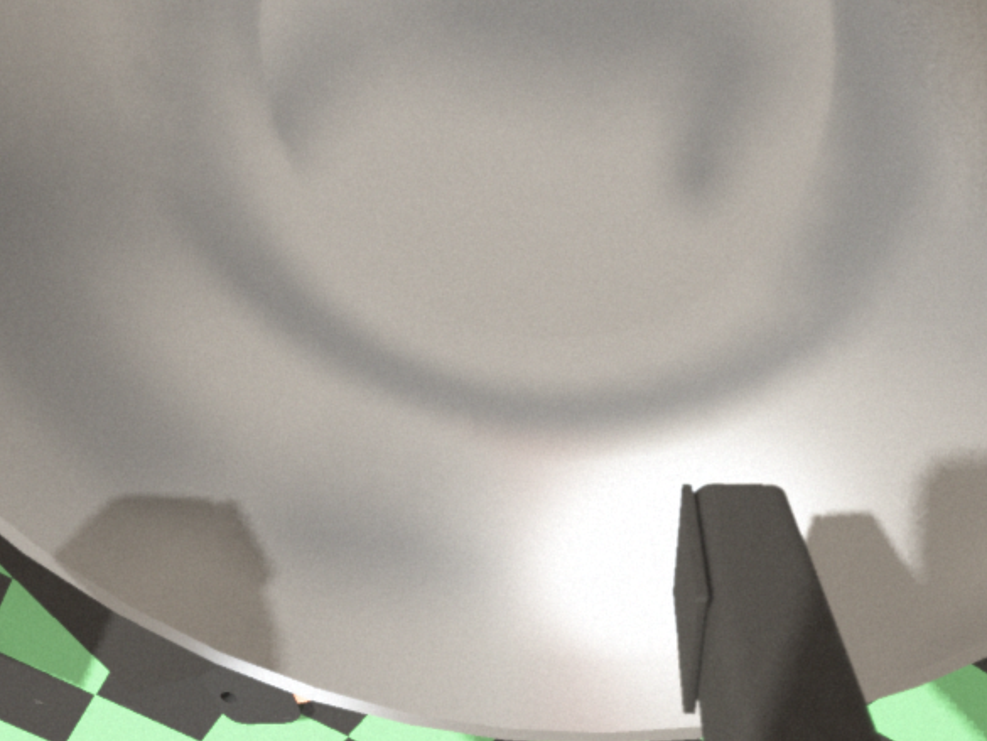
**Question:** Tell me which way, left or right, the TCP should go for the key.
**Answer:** left

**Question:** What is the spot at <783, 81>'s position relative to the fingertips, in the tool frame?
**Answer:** 6.1 cm to the right, then 3.5 cm up, then 5.4 cm forward

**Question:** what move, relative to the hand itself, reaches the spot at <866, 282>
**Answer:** 7.6 cm to the right, then 0.7 cm up, then 5.0 cm forward

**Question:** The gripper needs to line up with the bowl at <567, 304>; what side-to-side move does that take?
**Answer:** 3.1 cm to the right

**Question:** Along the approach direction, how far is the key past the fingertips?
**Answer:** about 6.5 cm

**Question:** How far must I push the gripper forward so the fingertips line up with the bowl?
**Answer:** about 5.6 cm

